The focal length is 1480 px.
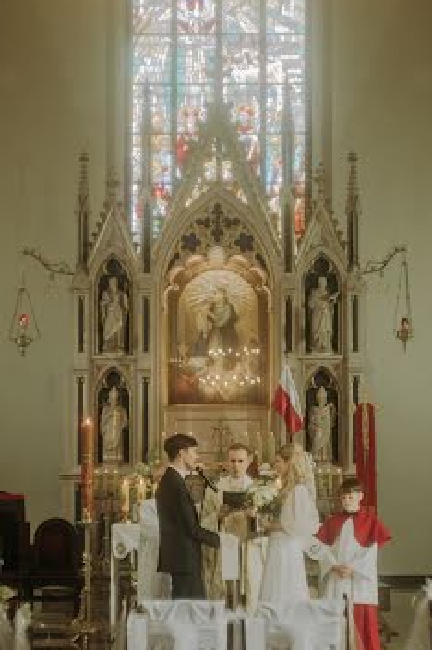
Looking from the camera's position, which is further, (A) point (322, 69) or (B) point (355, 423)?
(A) point (322, 69)

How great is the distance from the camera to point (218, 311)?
17605mm

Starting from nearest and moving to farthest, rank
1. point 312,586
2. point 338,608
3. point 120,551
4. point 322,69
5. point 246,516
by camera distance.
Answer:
point 338,608 → point 246,516 → point 120,551 → point 312,586 → point 322,69

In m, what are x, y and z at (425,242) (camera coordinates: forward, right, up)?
(19.45, 2.76, 1.08)

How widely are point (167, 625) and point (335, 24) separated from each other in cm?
1295

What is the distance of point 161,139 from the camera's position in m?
19.9

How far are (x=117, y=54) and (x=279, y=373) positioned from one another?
522 cm

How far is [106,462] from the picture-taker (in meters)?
17.2

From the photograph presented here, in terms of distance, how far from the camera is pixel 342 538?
12.3 m

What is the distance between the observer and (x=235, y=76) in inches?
789

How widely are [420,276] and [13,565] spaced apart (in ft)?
21.5

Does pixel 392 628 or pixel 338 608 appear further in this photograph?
pixel 392 628

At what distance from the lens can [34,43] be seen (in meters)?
19.7

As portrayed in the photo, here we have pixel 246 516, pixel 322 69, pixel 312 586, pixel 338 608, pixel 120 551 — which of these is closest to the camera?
pixel 338 608

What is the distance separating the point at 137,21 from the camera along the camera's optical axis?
20094 millimetres

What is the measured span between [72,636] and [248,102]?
8.23m

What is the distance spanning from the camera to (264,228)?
1744 cm

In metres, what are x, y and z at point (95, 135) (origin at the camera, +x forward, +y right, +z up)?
(19.60, -1.60, 2.50)

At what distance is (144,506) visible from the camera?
12.7 meters

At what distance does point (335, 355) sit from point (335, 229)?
147 cm

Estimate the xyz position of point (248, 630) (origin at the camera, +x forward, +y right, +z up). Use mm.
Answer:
(8866, 195, -1846)

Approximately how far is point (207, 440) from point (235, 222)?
8.54ft

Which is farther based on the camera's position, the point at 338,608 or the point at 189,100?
the point at 189,100
